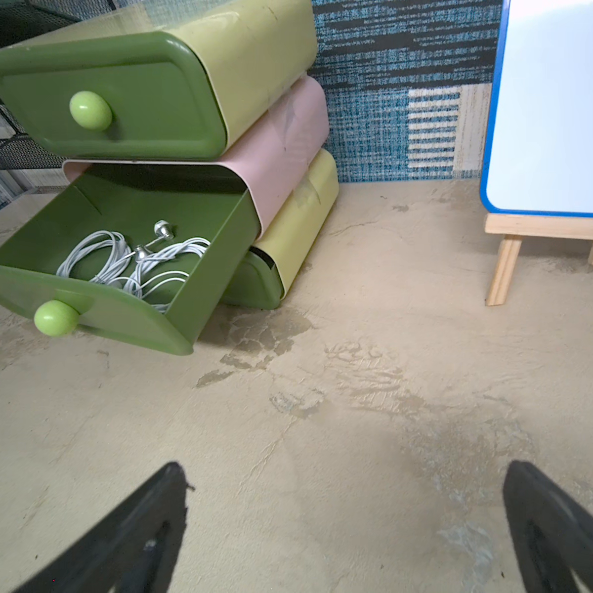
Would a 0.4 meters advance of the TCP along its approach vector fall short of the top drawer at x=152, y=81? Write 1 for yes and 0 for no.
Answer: 0
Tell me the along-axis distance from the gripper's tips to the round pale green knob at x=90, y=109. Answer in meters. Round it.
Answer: Around 0.20 meters.
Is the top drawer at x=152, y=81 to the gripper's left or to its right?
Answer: Left.
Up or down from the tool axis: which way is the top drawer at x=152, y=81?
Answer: Up.
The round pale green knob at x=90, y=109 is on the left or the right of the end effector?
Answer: Left.
